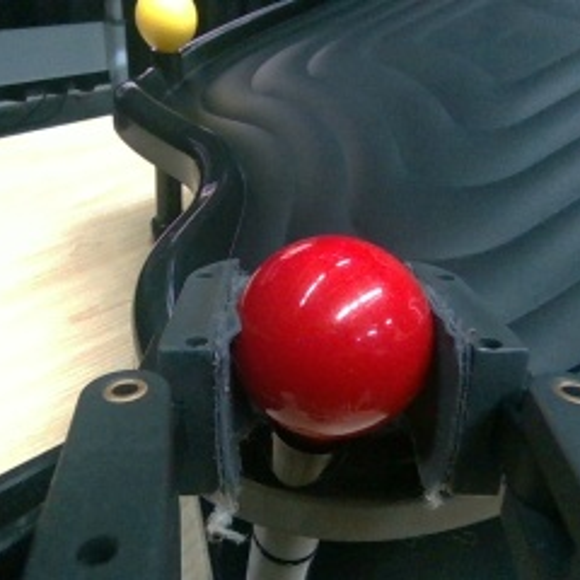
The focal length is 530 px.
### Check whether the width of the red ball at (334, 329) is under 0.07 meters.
Yes.

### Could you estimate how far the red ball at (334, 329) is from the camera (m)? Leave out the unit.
0.077

